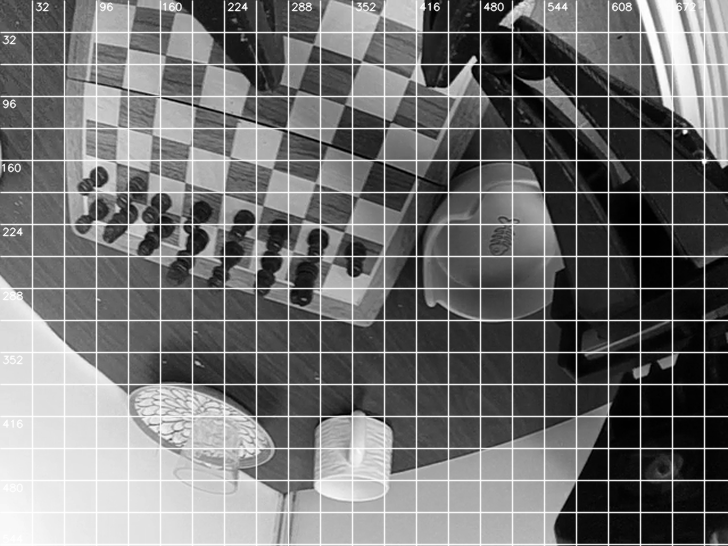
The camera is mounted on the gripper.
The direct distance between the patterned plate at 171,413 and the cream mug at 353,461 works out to 274 mm.
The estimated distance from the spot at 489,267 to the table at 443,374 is 156 mm.
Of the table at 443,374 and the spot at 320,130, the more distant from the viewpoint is the table at 443,374.
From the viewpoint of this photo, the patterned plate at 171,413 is 480 mm away.
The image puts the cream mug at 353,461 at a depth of 394 mm.
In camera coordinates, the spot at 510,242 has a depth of 294 mm.
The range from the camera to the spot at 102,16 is 176 mm.
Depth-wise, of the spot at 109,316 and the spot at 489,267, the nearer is the spot at 489,267.
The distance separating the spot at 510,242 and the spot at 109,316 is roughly 425 mm.
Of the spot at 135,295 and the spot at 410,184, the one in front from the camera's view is the spot at 410,184.
